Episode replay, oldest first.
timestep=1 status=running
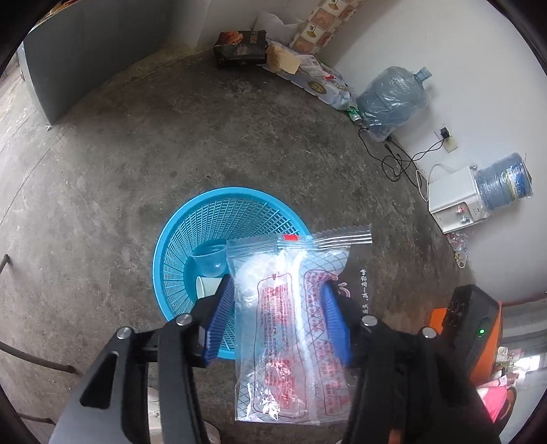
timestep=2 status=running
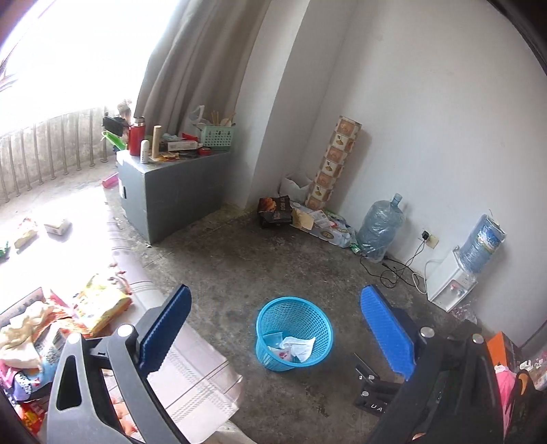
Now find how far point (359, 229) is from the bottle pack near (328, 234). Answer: 40.2 cm
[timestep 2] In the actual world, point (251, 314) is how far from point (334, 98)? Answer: 153.4 cm
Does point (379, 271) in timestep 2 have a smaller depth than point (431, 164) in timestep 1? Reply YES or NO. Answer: NO
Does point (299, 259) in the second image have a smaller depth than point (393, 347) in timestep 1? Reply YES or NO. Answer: NO
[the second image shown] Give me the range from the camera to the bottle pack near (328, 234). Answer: 136.8 cm
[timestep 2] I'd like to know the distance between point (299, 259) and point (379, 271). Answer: 61.0 cm
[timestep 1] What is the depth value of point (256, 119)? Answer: 63.4 cm
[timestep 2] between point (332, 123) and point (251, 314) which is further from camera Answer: Point (332, 123)
